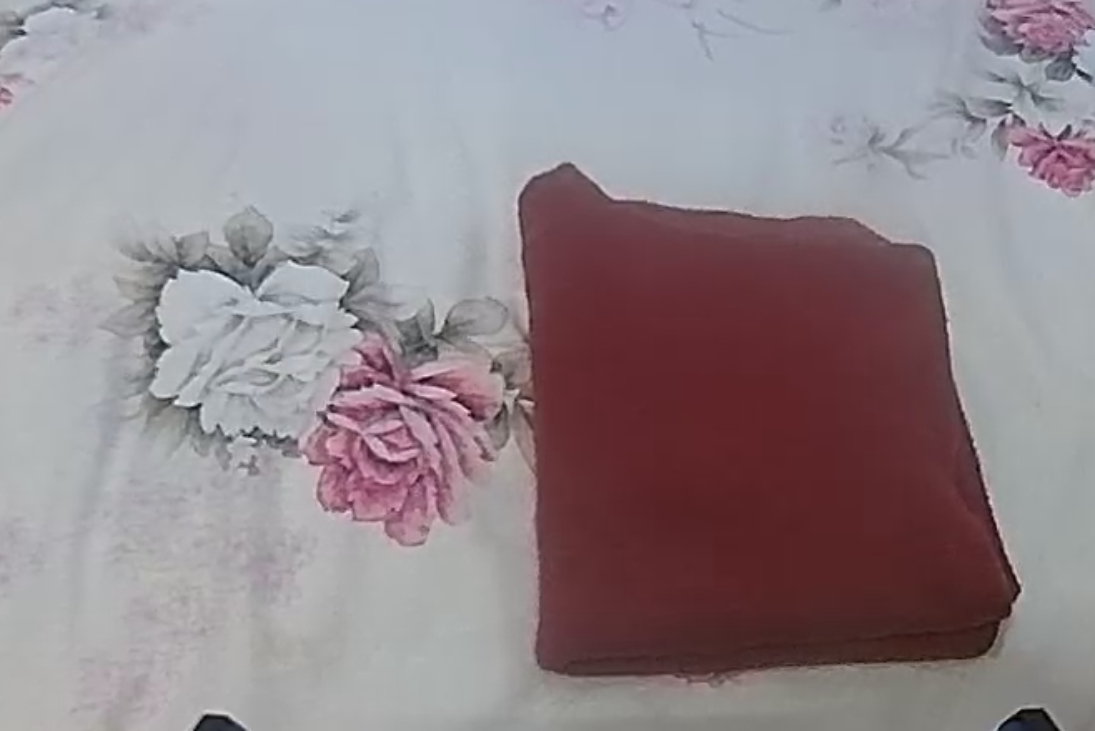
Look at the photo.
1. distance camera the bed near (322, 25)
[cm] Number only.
81.8
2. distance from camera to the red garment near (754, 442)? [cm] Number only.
51.3
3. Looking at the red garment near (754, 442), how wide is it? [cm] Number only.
23.1
